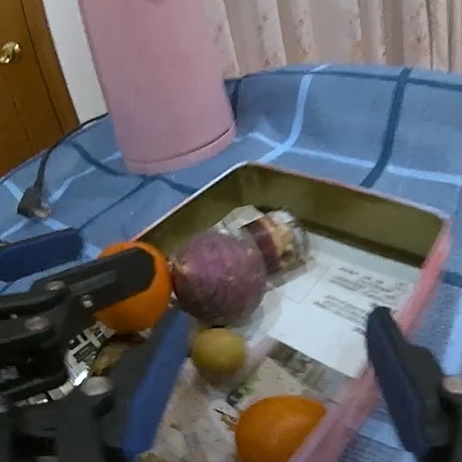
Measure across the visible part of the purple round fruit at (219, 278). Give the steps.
True size ≈ 4.7 cm
Endpoints: (172, 278), (266, 278)
Size in the image = 266 - 172 = 94 px
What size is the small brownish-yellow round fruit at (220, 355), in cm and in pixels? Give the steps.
True size ≈ 2.5 cm
Endpoints: (200, 331), (235, 372)
Size in the image = √((235 - 200)² + (372 - 331)²) = 54 px
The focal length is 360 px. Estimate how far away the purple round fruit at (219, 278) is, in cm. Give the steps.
Distance from the camera = focal length × true size / size in the image = 360 × 4.7 / 94 = 18.0 cm
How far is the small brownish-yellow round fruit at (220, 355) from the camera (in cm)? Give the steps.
Distance from the camera = focal length × true size / size in the image = 360 × 2.5 / 54 = 16.7 cm
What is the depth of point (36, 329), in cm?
7.8
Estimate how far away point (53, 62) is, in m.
0.83
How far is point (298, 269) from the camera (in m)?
0.23
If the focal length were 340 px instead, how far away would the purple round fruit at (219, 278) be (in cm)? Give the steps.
Distance from the camera = focal length × true size / size in the image = 340 × 4.7 / 94 = 17.0 cm
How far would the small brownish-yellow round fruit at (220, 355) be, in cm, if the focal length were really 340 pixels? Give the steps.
Distance from the camera = focal length × true size / size in the image = 340 × 2.5 / 54 = 15.7 cm
